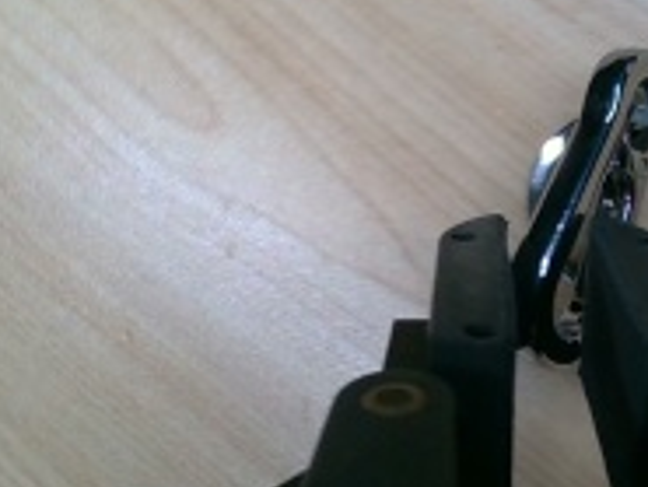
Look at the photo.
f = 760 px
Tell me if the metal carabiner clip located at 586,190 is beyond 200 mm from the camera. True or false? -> false
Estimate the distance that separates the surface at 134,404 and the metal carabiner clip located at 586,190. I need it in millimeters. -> 90
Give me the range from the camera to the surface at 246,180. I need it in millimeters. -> 136
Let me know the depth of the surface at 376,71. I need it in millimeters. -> 128
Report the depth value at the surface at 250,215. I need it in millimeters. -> 136
